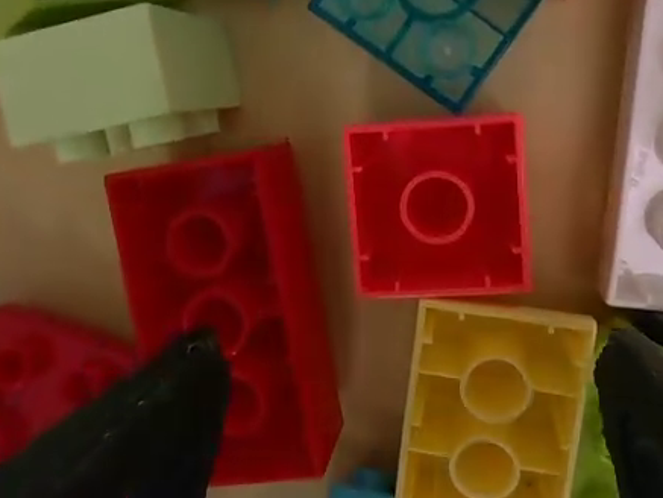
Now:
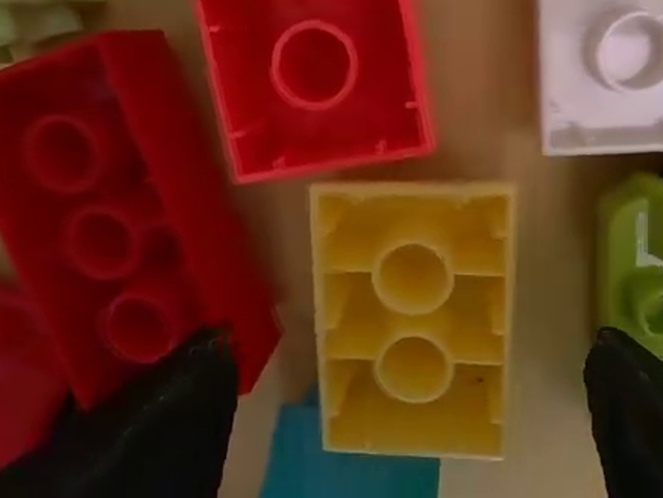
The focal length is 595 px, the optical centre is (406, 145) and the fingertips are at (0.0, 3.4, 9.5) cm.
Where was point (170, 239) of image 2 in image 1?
[274, 327]
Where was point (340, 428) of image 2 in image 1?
out of view
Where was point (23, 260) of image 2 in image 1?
[144, 329]
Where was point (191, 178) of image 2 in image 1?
[300, 276]
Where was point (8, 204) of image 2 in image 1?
[142, 278]
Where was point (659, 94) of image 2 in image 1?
out of view
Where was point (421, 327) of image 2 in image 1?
[494, 433]
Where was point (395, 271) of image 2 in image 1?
[479, 381]
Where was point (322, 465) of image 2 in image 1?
out of view
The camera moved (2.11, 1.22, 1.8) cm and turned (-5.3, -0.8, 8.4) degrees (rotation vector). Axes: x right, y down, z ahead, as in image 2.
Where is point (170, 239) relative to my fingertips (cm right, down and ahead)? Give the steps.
Match in image 1: (274, 327)
Lens distortion: small
Without the rotation = (274, 327) rotated by (5.3, 0.8, -8.4) degrees = (309, 284)
Shift in x = 309 - 170 = 139 px
Pixels from centre = 309 - 406 = -97 px
Depth = (focal length * move right - pixels from centre * move ahead) / shift = (595 * 2.11 - (-97) * 1.8) / 139 = (1255.45 - (-174.6)) / 139 = 1430.05 / 139 = 10.3 cm
Right of the camera = (x - centre x) * depth / focal length = (170 - 406) * 10.3 / 595 = -4.1 cm
Down from the camera = (y - centre y) * depth / focal length = (239 - 145) * 10.3 / 595 = 1.6 cm
Offset = (right, down, depth) - fingertips = (-4.1, 1.6, 10.3) - (0.0, 3.4, 9.5) = (-4.1, -1.8, 0.8) cm
Between the fingers? no
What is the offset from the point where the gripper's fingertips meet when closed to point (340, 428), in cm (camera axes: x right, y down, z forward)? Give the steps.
Match in image 1: out of view, so can't triangulate
Depth ~ 10.0 cm
Right of the camera = (x - centre x) * depth / focal length = (340 - 406) * 10.0 / 595 = -1.1 cm
Down from the camera = (y - centre y) * depth / focal length = (428 - 145) * 10.0 / 595 = 4.8 cm
Offset = (right, down, depth) - fingertips = (-1.1, 4.8, 10.0) - (0.0, 3.4, 9.5) = (-1.1, 1.4, 0.5) cm
Between the fingers? maybe
